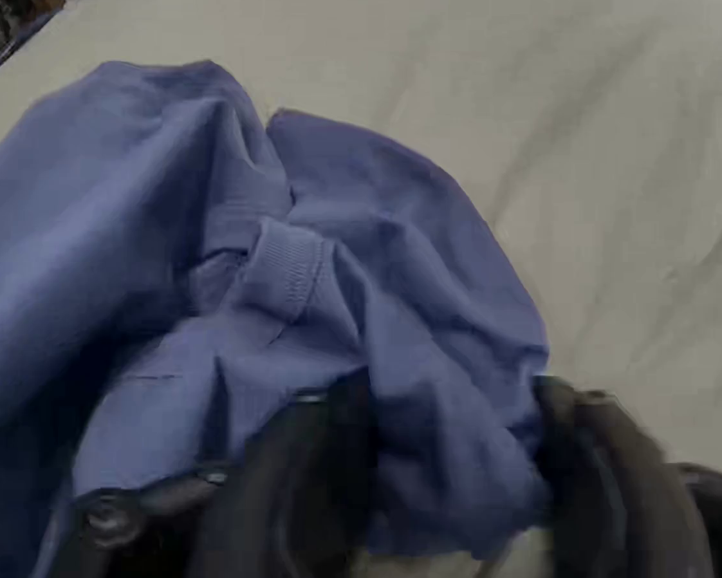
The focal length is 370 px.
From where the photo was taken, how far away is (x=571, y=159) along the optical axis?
0.403 ft

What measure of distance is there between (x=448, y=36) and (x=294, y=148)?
123mm

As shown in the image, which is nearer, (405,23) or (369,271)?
(369,271)

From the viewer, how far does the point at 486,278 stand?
0.10 m

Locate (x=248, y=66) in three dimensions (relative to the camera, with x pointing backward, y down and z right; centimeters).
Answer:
(-19.9, -13.4, -7.9)

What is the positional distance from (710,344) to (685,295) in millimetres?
20

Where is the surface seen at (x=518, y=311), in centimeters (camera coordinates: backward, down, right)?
(-9.7, 0.7, 4.4)

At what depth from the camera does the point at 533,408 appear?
7.9cm

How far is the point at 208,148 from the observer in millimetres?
117

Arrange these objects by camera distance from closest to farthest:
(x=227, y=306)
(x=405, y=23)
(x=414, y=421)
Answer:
(x=414, y=421) → (x=227, y=306) → (x=405, y=23)

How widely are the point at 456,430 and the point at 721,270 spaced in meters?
0.12

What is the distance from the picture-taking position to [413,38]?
0.565 ft

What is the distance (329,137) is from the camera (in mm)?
119

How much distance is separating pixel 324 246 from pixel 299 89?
122 mm

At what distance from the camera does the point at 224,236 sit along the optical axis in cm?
11.7

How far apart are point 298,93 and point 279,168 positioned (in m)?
0.08

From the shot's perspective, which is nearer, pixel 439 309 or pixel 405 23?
pixel 439 309

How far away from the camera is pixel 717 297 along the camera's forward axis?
8.8 centimetres

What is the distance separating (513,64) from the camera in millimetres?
148

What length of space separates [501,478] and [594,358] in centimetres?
5.3

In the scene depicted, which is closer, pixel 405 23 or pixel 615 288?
pixel 615 288

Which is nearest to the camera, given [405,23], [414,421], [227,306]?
[414,421]

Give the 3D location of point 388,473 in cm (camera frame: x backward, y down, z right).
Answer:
(-8.5, 4.6, 0.5)
